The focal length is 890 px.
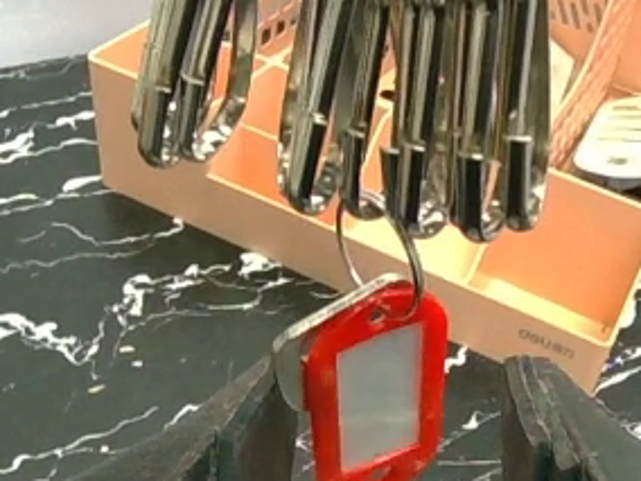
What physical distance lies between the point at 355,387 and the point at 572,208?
361 millimetres

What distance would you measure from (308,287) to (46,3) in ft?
1.055

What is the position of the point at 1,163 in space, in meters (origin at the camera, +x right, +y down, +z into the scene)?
(-0.196, -0.047, 0.585)

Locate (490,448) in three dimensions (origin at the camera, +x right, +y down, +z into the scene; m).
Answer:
(0.085, 0.104, 0.435)

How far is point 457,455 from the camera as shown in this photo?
0.431m

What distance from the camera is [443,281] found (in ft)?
1.547

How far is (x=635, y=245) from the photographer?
0.463m

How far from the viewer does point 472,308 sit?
46.9 centimetres

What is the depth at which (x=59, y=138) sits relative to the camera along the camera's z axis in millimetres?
609

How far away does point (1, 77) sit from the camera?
25.97 inches

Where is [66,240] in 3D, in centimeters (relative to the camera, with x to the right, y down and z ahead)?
(-14.3, 0.0, 53.3)

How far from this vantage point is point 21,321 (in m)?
0.483

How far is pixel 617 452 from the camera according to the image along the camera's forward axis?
0.305ft

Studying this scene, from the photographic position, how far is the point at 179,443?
109 millimetres

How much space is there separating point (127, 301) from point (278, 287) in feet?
0.269
